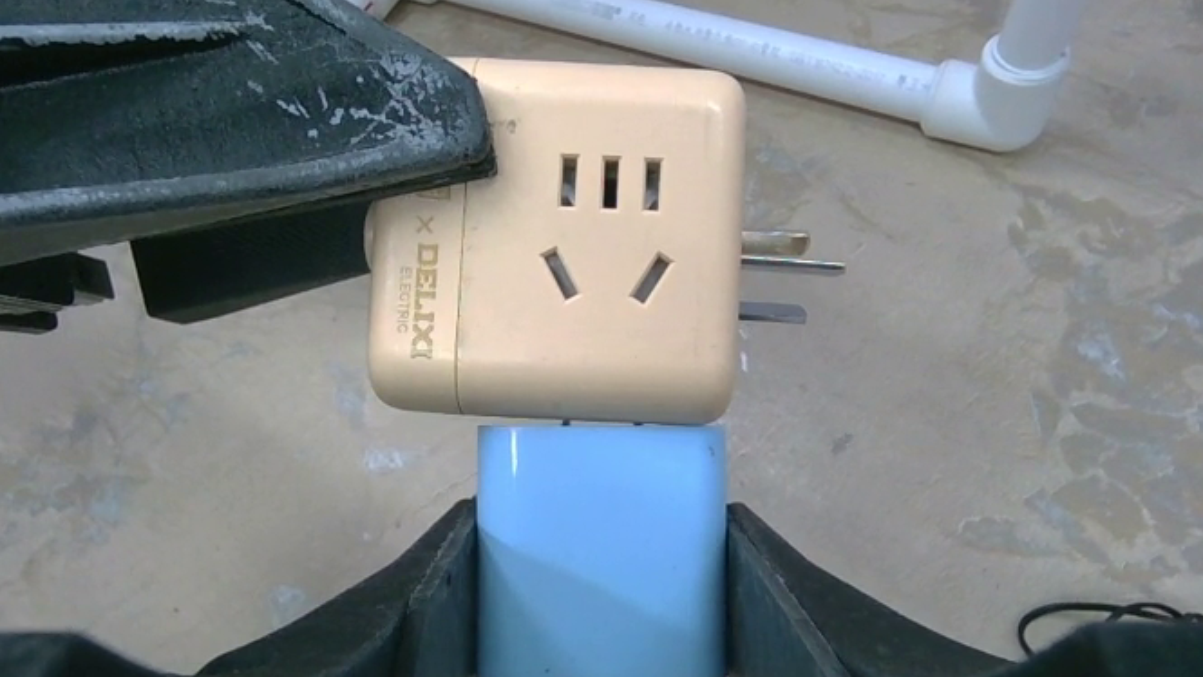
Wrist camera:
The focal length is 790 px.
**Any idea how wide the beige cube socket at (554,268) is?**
It's about 5.6 cm across.

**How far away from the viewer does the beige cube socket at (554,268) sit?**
11.8 cm or so.

